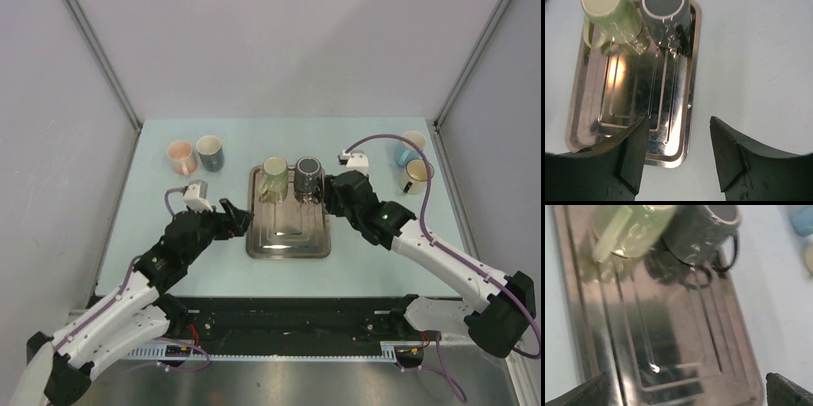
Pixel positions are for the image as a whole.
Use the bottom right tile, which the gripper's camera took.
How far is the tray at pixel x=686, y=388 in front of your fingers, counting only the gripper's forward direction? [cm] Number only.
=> 11.4
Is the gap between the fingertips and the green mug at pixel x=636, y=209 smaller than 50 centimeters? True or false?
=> true
